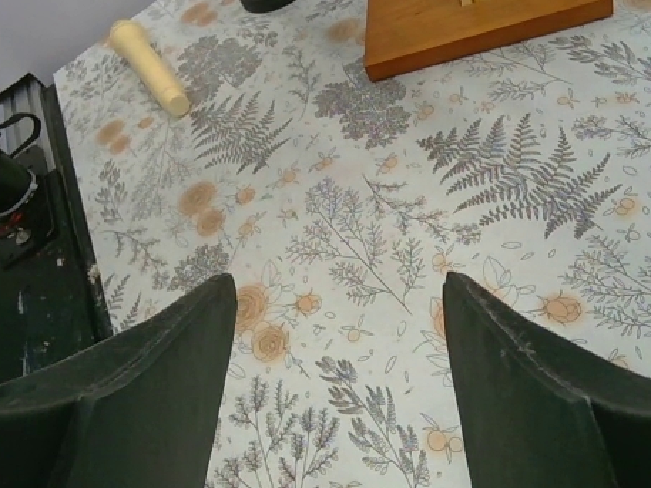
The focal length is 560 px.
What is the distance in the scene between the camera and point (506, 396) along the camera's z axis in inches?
3.65

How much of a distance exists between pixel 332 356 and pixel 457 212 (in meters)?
0.134

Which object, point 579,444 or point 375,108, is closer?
point 579,444

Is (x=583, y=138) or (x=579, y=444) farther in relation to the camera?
(x=583, y=138)

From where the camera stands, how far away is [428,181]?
425 mm

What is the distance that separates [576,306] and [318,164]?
246mm

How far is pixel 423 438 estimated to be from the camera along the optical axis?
32.3cm

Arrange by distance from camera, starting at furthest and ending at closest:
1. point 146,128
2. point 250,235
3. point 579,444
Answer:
point 146,128 > point 250,235 > point 579,444

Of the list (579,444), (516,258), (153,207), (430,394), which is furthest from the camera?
(153,207)

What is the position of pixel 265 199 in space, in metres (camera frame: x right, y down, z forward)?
(-0.052, -0.039, 0.489)

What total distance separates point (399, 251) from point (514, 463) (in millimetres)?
314

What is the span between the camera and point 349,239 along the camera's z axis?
0.426m

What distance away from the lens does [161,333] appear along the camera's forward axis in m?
0.101

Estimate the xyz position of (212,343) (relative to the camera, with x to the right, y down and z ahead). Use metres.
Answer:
(-0.025, 0.022, 0.126)

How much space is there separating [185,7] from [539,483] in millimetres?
824

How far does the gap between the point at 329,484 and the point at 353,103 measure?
325mm

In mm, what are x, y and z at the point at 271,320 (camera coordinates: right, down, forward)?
(-39, 56, 415)

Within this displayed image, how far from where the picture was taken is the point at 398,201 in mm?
426

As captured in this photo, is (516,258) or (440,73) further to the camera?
(440,73)

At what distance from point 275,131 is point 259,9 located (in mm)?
235

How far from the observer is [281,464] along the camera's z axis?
352 mm

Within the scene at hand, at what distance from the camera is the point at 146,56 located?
2.215ft

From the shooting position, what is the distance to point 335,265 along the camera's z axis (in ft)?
1.371
